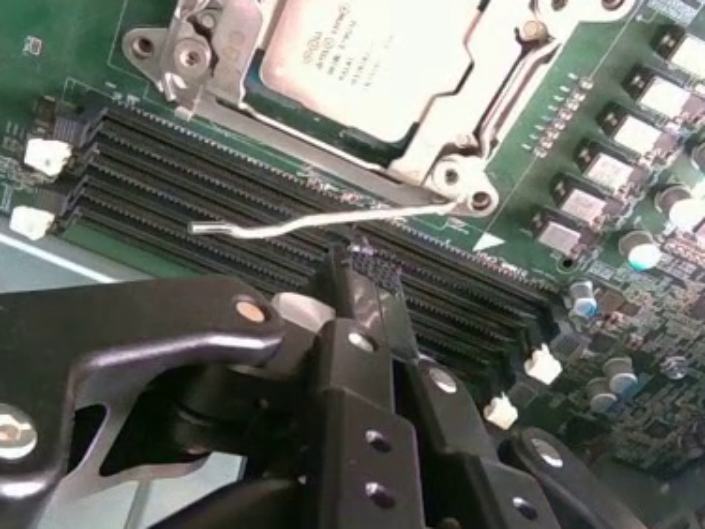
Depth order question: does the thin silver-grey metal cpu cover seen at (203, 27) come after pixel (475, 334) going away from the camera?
no
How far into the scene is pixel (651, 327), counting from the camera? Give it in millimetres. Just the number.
223
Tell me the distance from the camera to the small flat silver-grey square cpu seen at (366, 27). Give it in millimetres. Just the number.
171
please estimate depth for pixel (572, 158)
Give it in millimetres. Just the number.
196
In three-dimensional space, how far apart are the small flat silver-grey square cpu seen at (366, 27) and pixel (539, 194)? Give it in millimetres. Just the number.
65
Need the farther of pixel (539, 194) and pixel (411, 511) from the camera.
pixel (539, 194)
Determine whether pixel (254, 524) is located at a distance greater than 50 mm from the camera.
yes
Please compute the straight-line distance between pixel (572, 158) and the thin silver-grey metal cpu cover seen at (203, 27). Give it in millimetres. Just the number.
97
